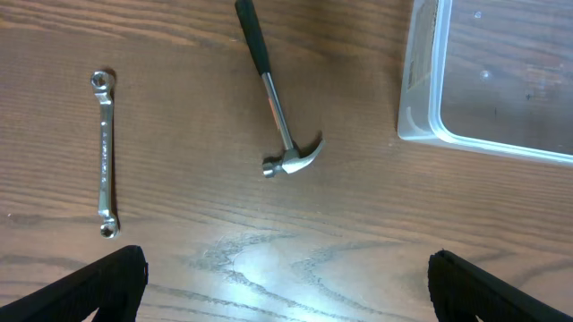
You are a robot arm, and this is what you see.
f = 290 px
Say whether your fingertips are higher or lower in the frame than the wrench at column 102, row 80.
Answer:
The fingertips are lower in the frame.
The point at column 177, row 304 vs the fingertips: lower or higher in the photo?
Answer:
In the photo, the point at column 177, row 304 appears lower than the fingertips.
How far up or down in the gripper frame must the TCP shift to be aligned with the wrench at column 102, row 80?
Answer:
Viewed through the wrist-mounted camera, the wrench at column 102, row 80 is displaced vertically from the gripper's boresight by 1.7 cm up.
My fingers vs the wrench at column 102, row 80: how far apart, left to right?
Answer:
In the left-right direction, the wrench at column 102, row 80 is displaced from the claw by 18.9 cm to the left.
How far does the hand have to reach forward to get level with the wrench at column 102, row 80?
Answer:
Along where the gripper points, the separation between its tips and the wrench at column 102, row 80 is 22.9 cm.
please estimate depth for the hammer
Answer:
Along the camera's viewing axis, the hammer is 28.4 cm out.
